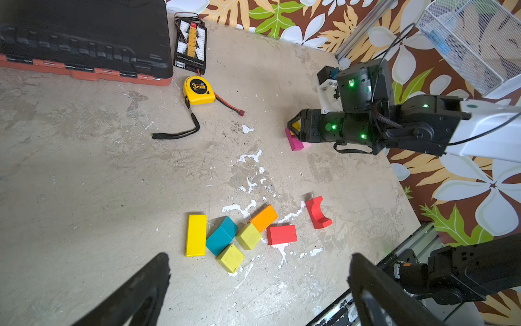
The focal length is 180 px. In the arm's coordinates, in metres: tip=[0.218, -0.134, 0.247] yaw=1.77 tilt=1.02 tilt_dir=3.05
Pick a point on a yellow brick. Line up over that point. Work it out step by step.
Yellow brick: pixel (196, 239)
Going straight down, the gripper lands at: (190, 266)
Gap right in the picture: about 0.001 m
Gap up in the picture: about 0.035 m
Picture right, in the arm's axes = (cos(yaw), sin(yaw)) = (cos(1.77), sin(1.77)) = (-0.198, 0.980)
Picture up, in the arm's axes = (-sin(yaw), cos(yaw)) = (-0.980, -0.198)
Move = gap right * picture right + gap up * picture up = 0.001 * (-0.198, 0.980) + 0.035 * (-0.980, -0.198) = (-0.034, -0.006) m
New position = tip + move = (0.218, -0.134) + (-0.034, -0.006) = (0.184, -0.140) m
Length of the move = sqrt((-0.034)^2 + (-0.006)^2) = 0.035 m
Lined up already (within 0.02 m)? 0.035 >= 0.02, so no
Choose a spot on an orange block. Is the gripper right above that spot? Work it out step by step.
Orange block: pixel (266, 216)
Going straight down, the gripper lands at: (190, 266)
Gap right in the picture: about 0.126 m
Gap up in the picture: about 0.079 m
Picture right, in the arm's axes = (cos(yaw), sin(yaw)) = (cos(1.77), sin(1.77)) = (-0.198, 0.980)
Picture up, in the arm's axes = (-sin(yaw), cos(yaw)) = (-0.980, -0.198)
Move = gap right * picture right + gap up * picture up = 0.126 * (-0.198, 0.980) + 0.079 * (-0.980, -0.198) = (-0.102, 0.108) m
New position = tip + move = (0.218, -0.134) + (-0.102, 0.108) = (0.116, -0.026) m
Length of the move = sqrt((-0.102)^2 + 0.108^2) = 0.149 m
Lined up (within 0.02 m)? 0.149 >= 0.02, so no
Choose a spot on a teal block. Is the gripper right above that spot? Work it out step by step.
Teal block: pixel (221, 238)
Going straight down, the gripper lands at: (190, 266)
Gap right in the picture: about 0.039 m
Gap up in the picture: about 0.037 m
Picture right, in the arm's axes = (cos(yaw), sin(yaw)) = (cos(1.77), sin(1.77)) = (-0.198, 0.980)
Picture up, in the arm's axes = (-sin(yaw), cos(yaw)) = (-0.980, -0.198)
Move = gap right * picture right + gap up * picture up = 0.039 * (-0.198, 0.980) + 0.037 * (-0.980, -0.198) = (-0.044, 0.031) m
New position = tip + move = (0.218, -0.134) + (-0.044, 0.031) = (0.174, -0.103) m
Length of the move = sqrt((-0.044)^2 + 0.031^2) = 0.054 m
Lined up (within 0.02 m)? 0.054 >= 0.02, so no
